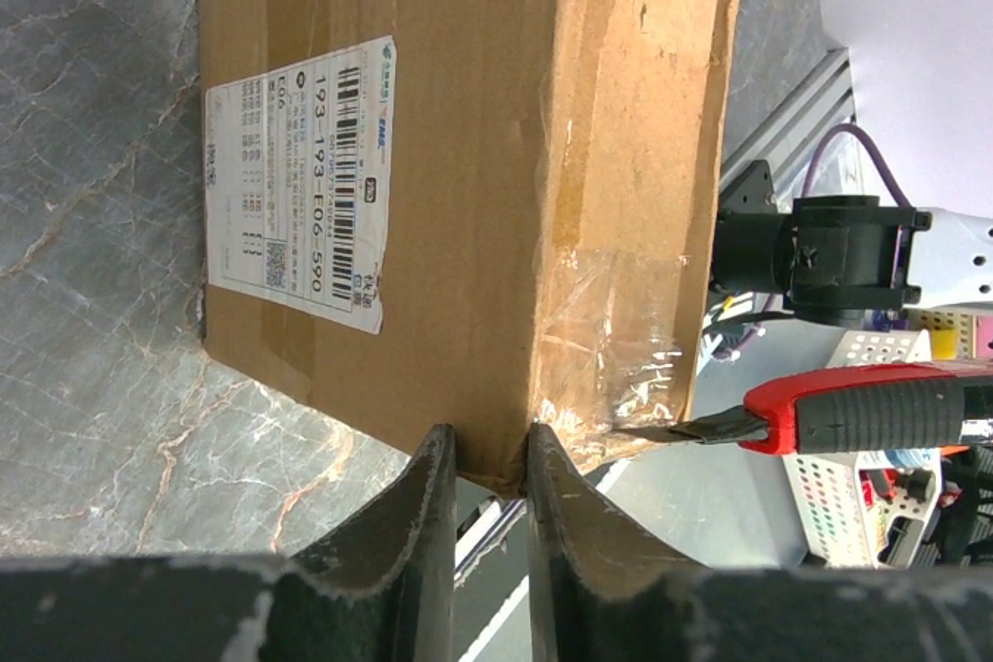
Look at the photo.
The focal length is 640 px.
Turning the photo 90 degrees so its left edge becomes the bottom, would the red-and-black cutter be below or above the gripper? Answer: Above.
Suppose the picture is rotated 270 degrees counterclockwise. Is the red-and-black cutter then in the bottom or top half? Answer: Bottom.
